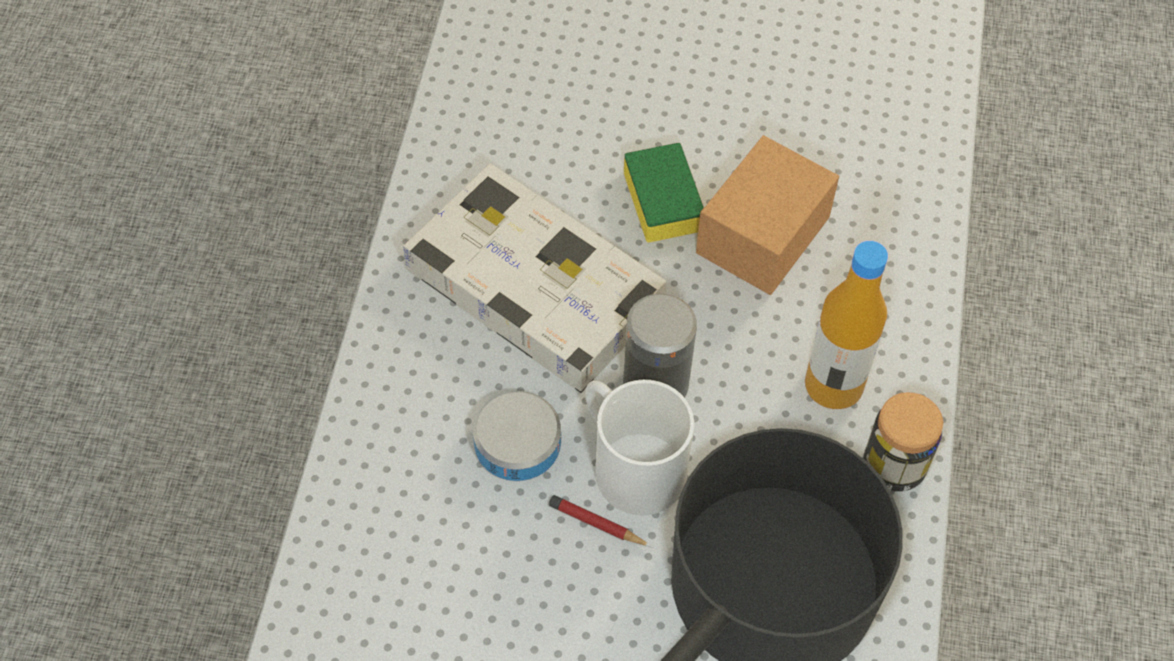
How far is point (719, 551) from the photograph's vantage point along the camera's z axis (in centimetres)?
156.5

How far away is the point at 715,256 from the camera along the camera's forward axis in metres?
1.73

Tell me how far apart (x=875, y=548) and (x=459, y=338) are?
1.529 ft

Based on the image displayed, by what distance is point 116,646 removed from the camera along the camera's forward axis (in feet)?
7.47

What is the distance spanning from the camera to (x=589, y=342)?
163.5 centimetres

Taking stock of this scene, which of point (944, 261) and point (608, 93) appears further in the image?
point (608, 93)

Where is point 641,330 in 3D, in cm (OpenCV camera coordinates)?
(5.1, 0.0, 155.3)

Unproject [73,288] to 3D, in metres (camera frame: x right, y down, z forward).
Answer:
(-0.797, -0.066, 2.578)

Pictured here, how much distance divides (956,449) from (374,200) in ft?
3.25

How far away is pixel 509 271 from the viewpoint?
1678mm

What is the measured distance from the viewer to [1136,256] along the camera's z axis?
2635 millimetres

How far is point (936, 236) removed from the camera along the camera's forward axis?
1.76 meters

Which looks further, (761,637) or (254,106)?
(254,106)

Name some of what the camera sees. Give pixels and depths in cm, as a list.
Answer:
- marker (595, 520): 157.2 cm
- bottle (849, 331): 153.0 cm

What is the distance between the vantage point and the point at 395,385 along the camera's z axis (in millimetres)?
1658

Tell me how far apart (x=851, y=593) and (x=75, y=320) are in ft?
4.80

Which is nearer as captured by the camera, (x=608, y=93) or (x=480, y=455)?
(x=480, y=455)

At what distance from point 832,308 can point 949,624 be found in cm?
93.0
